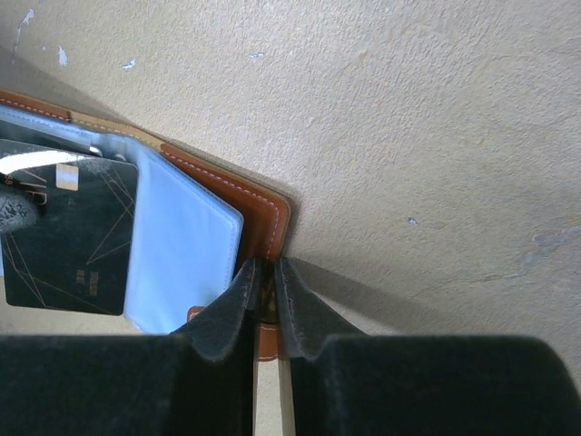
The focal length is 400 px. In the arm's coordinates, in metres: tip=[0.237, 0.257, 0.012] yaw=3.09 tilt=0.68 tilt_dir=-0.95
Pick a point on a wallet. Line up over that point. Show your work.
Wallet: pixel (236, 208)
Going straight down, the gripper lands at: (272, 260)
Gap right in the image ≈ -0.012 m
Gap up in the image ≈ 0.021 m
Image right, in the arm's axes = (cos(yaw), sin(yaw)) = (cos(3.09), sin(3.09)) = (-0.999, 0.052)
Image up, in the arm's axes = (-sin(yaw), cos(yaw)) = (-0.052, -0.999)
Move = gap right * image right + gap up * image up = -0.012 * (-0.999, 0.052) + 0.021 * (-0.052, -0.999) = (0.011, -0.022) m
New position = tip + move = (0.237, 0.257) + (0.011, -0.022) = (0.248, 0.235) m
Distance to move = sqrt(0.011^2 + (-0.022)^2) = 0.025 m
Lined up before moving (within 0.02 m)? 0.025 >= 0.02, so no
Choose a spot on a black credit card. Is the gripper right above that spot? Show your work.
Black credit card: pixel (64, 254)
Going straight down, the gripper lands at: (272, 260)
Gap right in the image ≈ -0.096 m
Gap up in the image ≈ -0.009 m
Image right, in the arm's axes = (cos(yaw), sin(yaw)) = (cos(3.09), sin(3.09)) = (-0.999, 0.052)
Image up, in the arm's axes = (-sin(yaw), cos(yaw)) = (-0.052, -0.999)
Move = gap right * image right + gap up * image up = -0.096 * (-0.999, 0.052) + (-0.009) * (-0.052, -0.999) = (0.096, 0.004) m
New position = tip + move = (0.237, 0.257) + (0.096, 0.004) = (0.333, 0.261) m
Distance to move = sqrt(0.096^2 + 0.004^2) = 0.096 m
Lined up (within 0.02 m)? 0.096 >= 0.02, so no
